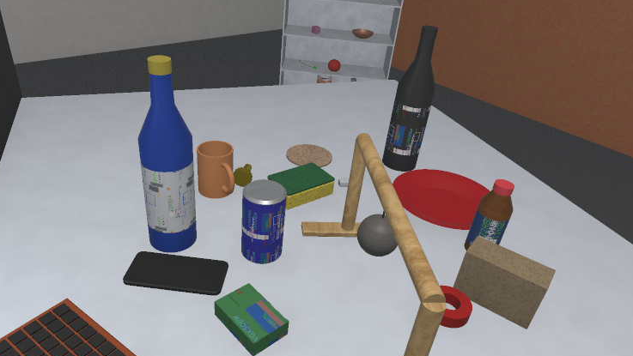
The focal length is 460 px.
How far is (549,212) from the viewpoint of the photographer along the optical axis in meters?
0.946

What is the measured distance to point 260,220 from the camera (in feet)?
2.208

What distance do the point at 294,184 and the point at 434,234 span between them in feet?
0.889

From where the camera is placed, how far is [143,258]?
69.2 cm

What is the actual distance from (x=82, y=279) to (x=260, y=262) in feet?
0.856

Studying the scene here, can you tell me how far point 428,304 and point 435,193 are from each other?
545mm

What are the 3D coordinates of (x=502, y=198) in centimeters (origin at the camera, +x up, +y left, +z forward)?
(-3.3, -29.3, 74.5)

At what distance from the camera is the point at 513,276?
650 mm

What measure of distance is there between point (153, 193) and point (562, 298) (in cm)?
64.7

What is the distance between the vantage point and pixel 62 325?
562 mm

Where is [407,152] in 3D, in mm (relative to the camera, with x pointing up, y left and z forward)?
(55, -195, 1002)

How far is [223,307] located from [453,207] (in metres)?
0.514

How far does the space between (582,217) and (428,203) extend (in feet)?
1.025

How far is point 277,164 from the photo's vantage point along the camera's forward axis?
99.7cm

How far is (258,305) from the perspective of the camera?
614 millimetres

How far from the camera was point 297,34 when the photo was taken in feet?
7.566

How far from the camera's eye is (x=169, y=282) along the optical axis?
2.153 ft

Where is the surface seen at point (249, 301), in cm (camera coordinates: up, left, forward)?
(-16.8, 9.1, 61.9)
